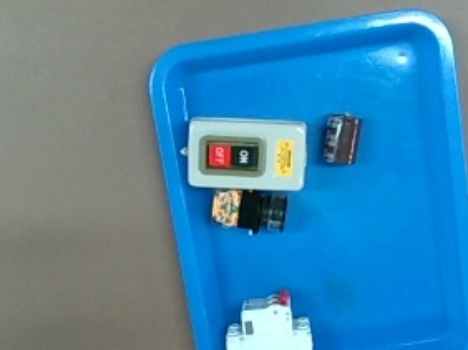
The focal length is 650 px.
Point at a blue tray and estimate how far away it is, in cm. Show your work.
Pixel: (374, 254)
Opposite edges: (174, 230), (466, 185)
Span in the image = √((466 - 174)² + (230 - 185)²) = 295 px
Real span ≈ 26.3 cm
Distance from the camera = focal length · real span / span in the image = 650 · 26.3 / 295 = 57.9 cm
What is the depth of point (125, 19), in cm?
57.3
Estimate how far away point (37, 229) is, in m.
0.607
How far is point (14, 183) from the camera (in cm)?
59.9
